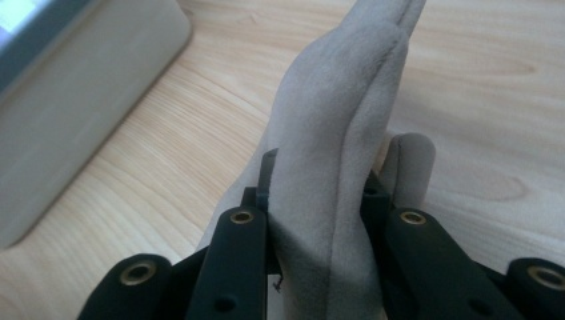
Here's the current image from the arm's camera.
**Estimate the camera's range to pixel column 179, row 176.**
About 19.5 centimeters.

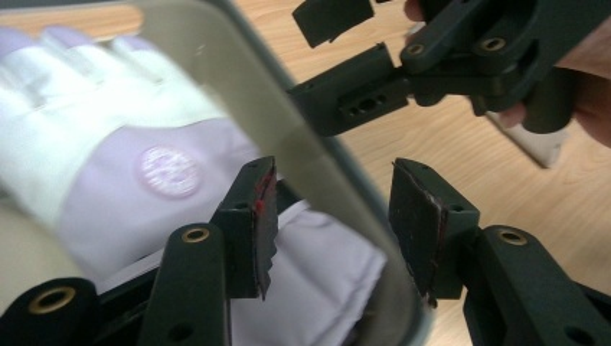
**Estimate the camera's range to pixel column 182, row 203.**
About 14.7 centimeters.

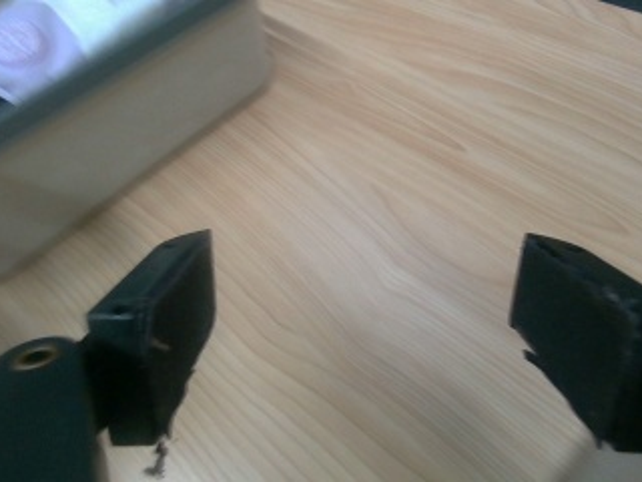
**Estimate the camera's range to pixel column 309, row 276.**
About 23.7 centimeters.

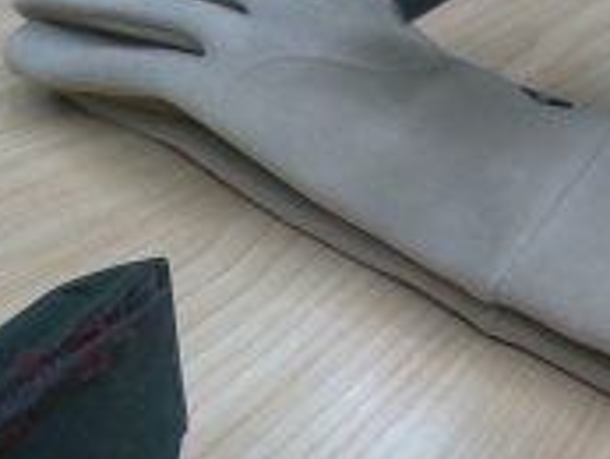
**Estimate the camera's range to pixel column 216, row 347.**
About 18.4 centimeters.

